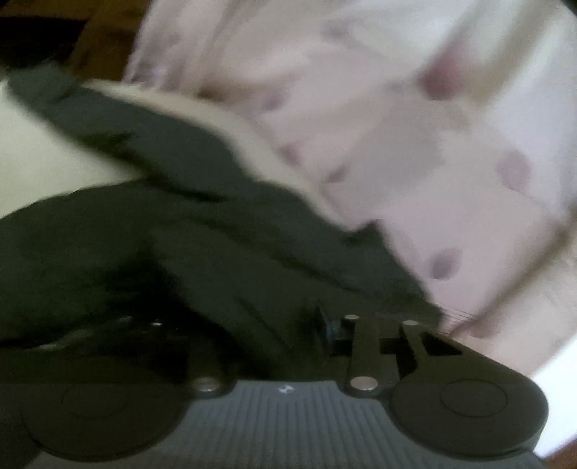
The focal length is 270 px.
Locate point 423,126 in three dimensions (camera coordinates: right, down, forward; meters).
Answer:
(0.242, -0.200, 0.388)

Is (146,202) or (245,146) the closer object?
(146,202)

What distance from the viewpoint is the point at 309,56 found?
19.78 inches

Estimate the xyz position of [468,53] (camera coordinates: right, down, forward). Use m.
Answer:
(0.311, -0.318, 0.287)

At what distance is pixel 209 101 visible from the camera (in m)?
0.64

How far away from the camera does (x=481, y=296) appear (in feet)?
1.41

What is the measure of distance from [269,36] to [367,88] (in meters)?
0.26

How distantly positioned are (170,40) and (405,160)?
88.6cm

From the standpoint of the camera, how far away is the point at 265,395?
53mm

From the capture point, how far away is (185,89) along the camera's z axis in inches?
24.83

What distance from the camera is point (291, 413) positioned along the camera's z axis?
0.05 meters

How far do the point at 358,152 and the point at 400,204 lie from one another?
130 mm

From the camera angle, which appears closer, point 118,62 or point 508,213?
point 508,213

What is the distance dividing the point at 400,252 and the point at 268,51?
542 millimetres

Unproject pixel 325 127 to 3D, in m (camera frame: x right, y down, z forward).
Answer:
(0.089, -0.246, 0.536)

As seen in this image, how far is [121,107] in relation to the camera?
0.29 m

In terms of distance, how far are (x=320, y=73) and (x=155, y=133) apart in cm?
40.6

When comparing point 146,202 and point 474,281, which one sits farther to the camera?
point 474,281

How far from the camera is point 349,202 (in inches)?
21.02

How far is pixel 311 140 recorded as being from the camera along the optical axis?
56.2cm

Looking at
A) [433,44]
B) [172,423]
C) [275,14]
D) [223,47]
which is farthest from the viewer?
[223,47]

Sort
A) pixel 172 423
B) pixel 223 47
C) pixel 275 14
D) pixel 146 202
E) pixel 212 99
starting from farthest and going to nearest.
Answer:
1. pixel 212 99
2. pixel 223 47
3. pixel 275 14
4. pixel 146 202
5. pixel 172 423

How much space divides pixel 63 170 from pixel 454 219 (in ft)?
2.00
